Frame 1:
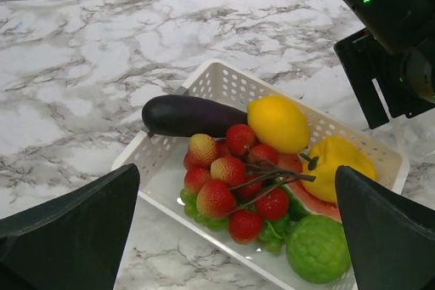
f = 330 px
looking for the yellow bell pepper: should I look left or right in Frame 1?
Right.
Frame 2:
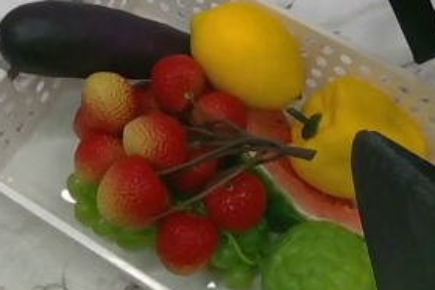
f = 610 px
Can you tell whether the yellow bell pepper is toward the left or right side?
Right.
